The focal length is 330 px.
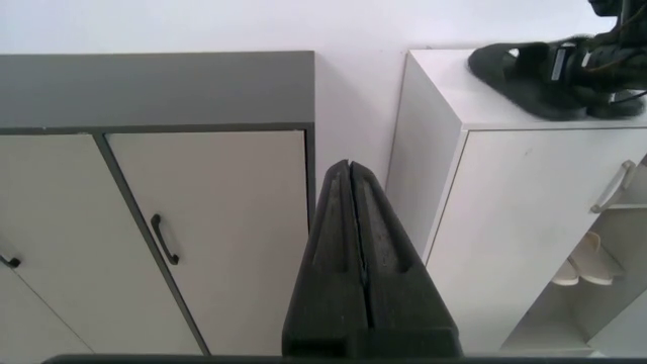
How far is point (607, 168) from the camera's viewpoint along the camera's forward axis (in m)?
0.430

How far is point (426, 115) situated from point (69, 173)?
0.489 meters

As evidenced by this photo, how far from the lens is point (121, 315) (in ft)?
2.127

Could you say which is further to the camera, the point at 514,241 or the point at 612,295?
the point at 612,295

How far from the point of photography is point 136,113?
40.8 centimetres

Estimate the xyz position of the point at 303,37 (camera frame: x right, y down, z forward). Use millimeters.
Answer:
(-29, -251, 575)

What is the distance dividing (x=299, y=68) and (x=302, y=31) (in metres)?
0.091

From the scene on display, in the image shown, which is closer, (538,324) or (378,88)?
(378,88)

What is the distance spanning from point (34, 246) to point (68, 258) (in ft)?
0.153

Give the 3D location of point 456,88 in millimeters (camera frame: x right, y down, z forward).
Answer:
(185, -133, 461)

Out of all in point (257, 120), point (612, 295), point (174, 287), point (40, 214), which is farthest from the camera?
point (612, 295)

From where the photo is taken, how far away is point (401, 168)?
0.654 meters

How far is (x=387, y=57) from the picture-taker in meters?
0.600

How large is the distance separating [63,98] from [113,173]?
0.425ft

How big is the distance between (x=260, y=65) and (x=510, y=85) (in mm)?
356

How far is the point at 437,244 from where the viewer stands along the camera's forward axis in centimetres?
52.1

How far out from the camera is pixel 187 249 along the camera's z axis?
519mm

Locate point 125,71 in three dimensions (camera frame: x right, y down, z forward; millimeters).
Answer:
(-299, -175, 519)

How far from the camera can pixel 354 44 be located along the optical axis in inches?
23.03

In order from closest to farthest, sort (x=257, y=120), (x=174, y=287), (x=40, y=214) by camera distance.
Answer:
1. (x=257, y=120)
2. (x=40, y=214)
3. (x=174, y=287)

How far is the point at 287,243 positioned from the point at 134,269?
0.261 metres

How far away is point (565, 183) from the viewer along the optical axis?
0.446m
